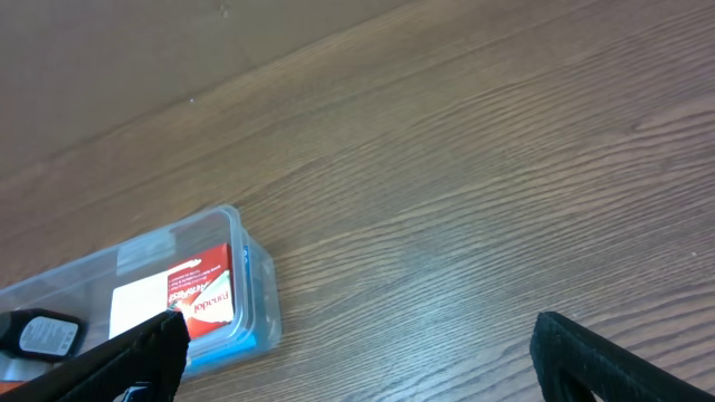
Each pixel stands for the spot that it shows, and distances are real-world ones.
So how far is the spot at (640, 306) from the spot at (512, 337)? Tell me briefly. approx 0.109 m
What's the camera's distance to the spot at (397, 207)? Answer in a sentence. The depth is 0.419 m.
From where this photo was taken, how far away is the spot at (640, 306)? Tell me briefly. About 0.304 m.
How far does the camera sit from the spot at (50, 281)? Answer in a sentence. The camera is 0.391 m from the spot at (50, 281).
